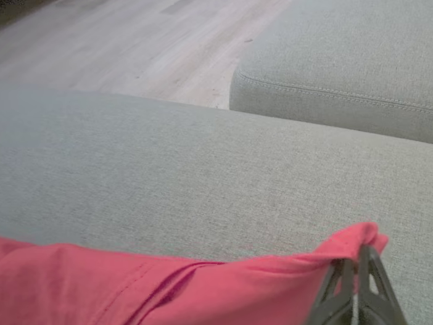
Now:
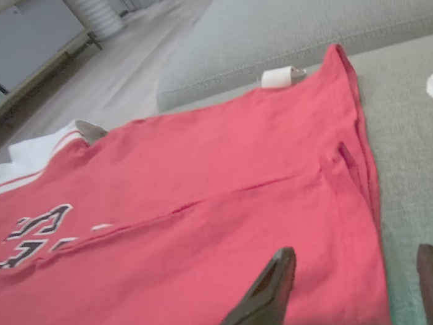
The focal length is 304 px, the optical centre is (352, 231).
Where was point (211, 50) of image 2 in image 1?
[303, 56]
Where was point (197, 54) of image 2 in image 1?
[288, 53]
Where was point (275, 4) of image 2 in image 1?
[378, 36]
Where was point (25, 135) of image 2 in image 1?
[74, 4]
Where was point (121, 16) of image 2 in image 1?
out of view
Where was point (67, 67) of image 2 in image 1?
out of view
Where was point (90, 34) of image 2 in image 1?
out of view
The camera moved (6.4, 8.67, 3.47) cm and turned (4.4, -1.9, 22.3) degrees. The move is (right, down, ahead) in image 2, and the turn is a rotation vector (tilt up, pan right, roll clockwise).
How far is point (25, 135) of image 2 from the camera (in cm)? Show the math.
Match in image 1: (74, 4)
Lens distortion: too large to triangulate
Estimated depth ~ 160.0 cm
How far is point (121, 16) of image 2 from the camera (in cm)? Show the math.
Match in image 1: out of view, so can't triangulate
Estimated depth ~ 291.0 cm
